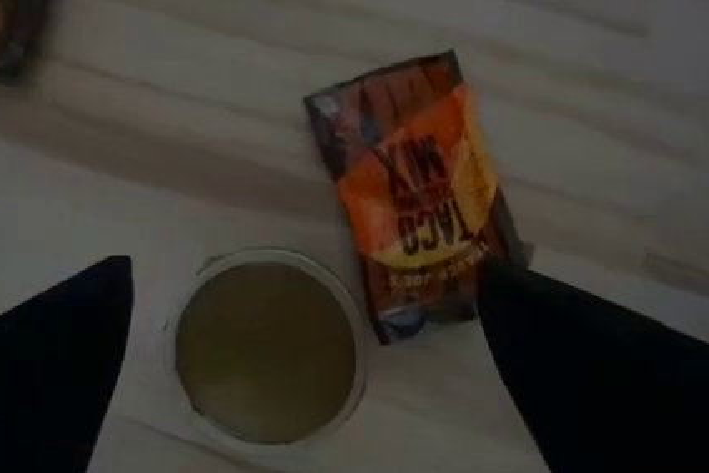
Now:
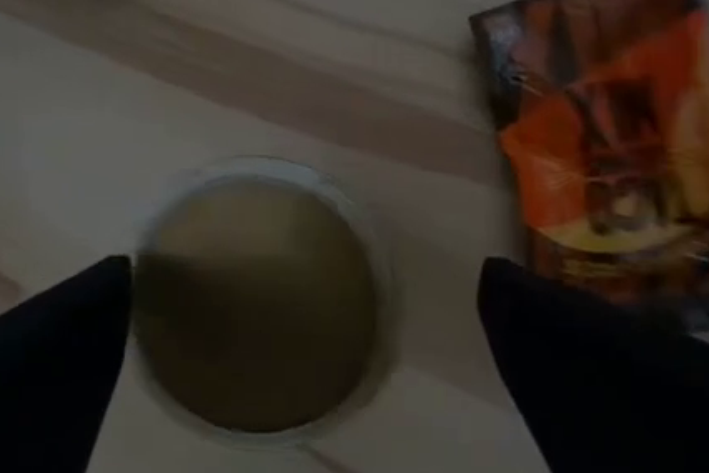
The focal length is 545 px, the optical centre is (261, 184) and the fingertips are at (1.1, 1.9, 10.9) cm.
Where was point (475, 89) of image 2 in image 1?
[313, 151]
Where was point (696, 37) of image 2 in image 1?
[462, 104]
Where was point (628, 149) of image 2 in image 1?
[421, 189]
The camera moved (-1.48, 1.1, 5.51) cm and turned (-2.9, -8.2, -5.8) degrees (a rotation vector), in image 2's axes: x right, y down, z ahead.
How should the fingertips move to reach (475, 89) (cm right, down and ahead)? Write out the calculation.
Match in image 1: (313, 151)
Lens distortion: small
With the camera's turn undone = (313, 151) rotated by (2.9, 8.2, 5.8) degrees = (398, 132)
Disparity in x = 398 - 475 = -77 px
Pixels from centre = 398 - 261 = 137 px
Depth = (focal length × move right - pixels from centre × move ahead) / disparity = (545 × (-1.48) - 137 × 5.51) / (-77) = (-806.6 - 754.87) / (-77) = -1561.47 / (-77) = 20.3 cm
Right of the camera = (x - centre x) × depth / focal length = (475 - 261) × 20.3 / 545 = 8.0 cm
Down from the camera = (y - centre y) × depth / focal length = (89 - 184) × 20.3 / 545 = -3.5 cm
From the fingertips = (right, down, depth) - fingertips = (8.0, -3.5, 20.3) - (1.1, 1.9, 10.9) = (6.9, -5.4, 9.4) cm
Would the fingertips close on that exact spot? no
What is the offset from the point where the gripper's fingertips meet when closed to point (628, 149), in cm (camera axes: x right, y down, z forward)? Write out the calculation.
Match in image 1: (421, 189)
Lens distortion: small
With the camera's turn undone = (421, 189) rotated by (2.9, 8.2, 5.8) degrees = (510, 182)
Disparity in x = 510 - 628 = -118 px
Pixels from centre = 510 - 261 = 249 px
Depth = (focal length × move right - pixels from centre × move ahead) / disparity = (545 × (-1.48) - 249 × 5.51) / (-118) = (-806.6 - 1371.99) / (-118) = -2178.59 / (-118) = 18.5 cm
Right of the camera = (x - centre x) × depth / focal length = (628 - 261) × 18.5 / 545 = 12.5 cm
Down from the camera = (y - centre y) × depth / focal length = (149 - 184) × 18.5 / 545 = -1.2 cm
From the fingertips = (right, down, depth) - fingertips = (12.5, -1.2, 18.5) - (1.1, 1.9, 10.9) = (11.4, -3.1, 7.6) cm
Would the fingertips close on that exact spot? no
